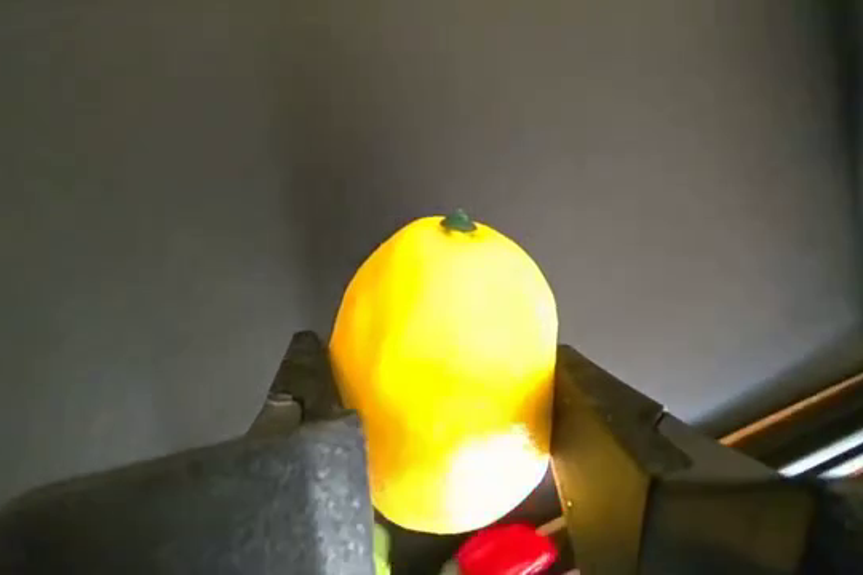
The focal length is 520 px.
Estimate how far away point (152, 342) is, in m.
0.16
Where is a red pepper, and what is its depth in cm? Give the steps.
Pixel: (505, 550)
Opposite edges: (459, 549), (555, 549)
Size in the image = 555 - 459 = 96 px
True size ~ 3.7 cm
Depth = focal length * true size / size in the image = 520 * 3.7 / 96 = 20.0 cm
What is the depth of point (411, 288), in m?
0.09
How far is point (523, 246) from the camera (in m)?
0.17
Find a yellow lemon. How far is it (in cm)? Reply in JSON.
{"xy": [445, 326], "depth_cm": 8.4}
